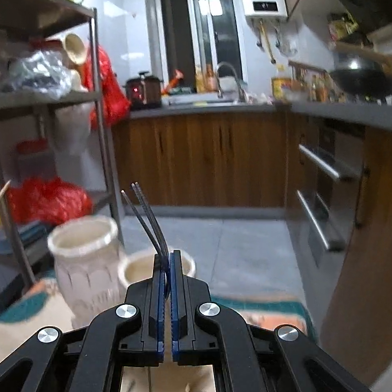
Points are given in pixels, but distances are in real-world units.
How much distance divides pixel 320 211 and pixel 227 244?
720 millimetres

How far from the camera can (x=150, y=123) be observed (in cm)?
164.2

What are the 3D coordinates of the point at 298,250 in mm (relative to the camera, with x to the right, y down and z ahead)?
(543, 279, 1228)

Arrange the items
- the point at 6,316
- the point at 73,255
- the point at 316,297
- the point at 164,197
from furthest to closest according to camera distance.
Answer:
1. the point at 164,197
2. the point at 316,297
3. the point at 6,316
4. the point at 73,255

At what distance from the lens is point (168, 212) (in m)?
1.861

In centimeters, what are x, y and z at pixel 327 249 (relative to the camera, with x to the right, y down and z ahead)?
(38.6, 15.3, 65.2)

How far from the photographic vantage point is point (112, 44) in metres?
1.650

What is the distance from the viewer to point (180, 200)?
1.808 meters

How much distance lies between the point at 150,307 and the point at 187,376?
0.730 feet

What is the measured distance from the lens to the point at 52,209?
69.8 centimetres

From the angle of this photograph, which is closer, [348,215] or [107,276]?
[107,276]

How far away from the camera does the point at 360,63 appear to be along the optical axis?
774 mm

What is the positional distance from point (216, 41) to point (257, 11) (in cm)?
52.7

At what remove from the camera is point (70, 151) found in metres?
1.145

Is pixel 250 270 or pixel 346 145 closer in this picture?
pixel 346 145

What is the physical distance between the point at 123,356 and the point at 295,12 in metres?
2.156

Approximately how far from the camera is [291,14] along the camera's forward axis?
148.9 cm
